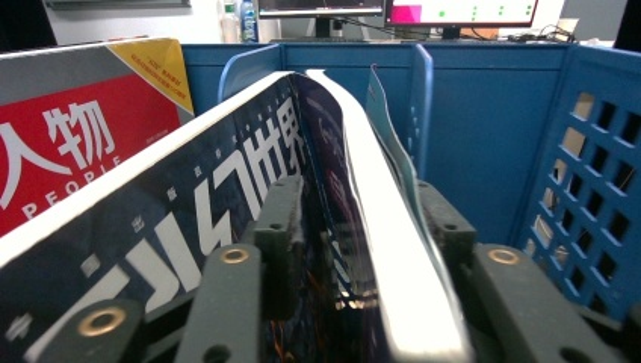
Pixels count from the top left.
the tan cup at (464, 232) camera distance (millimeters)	Not in the image
sensor-to-red-covered magazine at (68, 142) distance (millimeters)	146
pixel (572, 37) camera depth (millimeters)	1287
distance camera to pixel (186, 268) (millimeters)	74
